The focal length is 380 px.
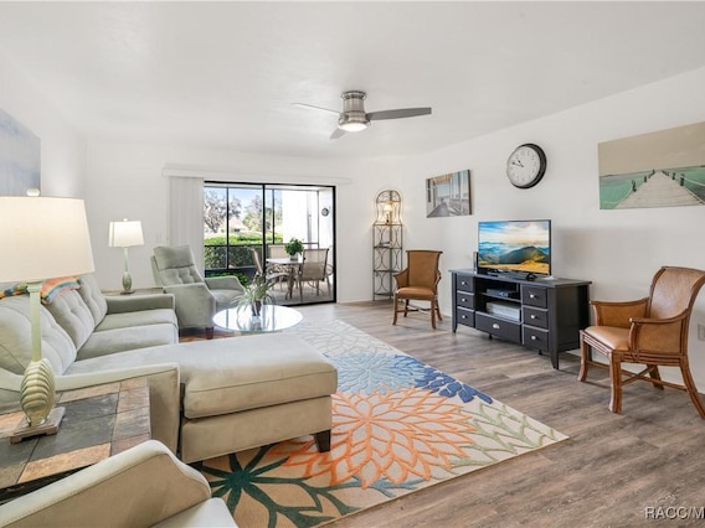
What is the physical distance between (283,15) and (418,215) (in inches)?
169

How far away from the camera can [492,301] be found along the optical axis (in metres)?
4.32

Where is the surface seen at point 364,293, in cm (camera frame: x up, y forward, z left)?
(-51, 665, -20)

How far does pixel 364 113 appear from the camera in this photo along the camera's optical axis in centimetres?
320

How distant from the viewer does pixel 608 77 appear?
10.1ft

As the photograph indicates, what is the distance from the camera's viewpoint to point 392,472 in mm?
1939

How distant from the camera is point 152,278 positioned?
5174mm

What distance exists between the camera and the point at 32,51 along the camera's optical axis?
8.04 feet

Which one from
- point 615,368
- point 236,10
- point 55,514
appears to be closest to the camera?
point 55,514

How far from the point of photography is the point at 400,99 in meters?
3.45

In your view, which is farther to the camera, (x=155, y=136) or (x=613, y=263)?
(x=155, y=136)

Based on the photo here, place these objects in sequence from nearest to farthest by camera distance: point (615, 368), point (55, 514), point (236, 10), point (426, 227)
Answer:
point (55, 514) < point (236, 10) < point (615, 368) < point (426, 227)

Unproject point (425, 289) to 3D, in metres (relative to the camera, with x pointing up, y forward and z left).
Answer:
(-0.33, 4.93, -0.93)

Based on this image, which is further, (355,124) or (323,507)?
(355,124)

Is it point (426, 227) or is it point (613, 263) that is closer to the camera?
point (613, 263)

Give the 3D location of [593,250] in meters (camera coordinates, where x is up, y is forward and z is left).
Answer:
(0.12, 3.68, -2.28)

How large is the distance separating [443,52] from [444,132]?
217 cm

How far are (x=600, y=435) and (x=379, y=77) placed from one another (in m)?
2.85

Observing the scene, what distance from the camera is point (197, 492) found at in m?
1.06

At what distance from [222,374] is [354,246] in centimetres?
478

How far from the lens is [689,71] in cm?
299

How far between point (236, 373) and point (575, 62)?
3.11m

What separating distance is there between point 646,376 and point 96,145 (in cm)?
636
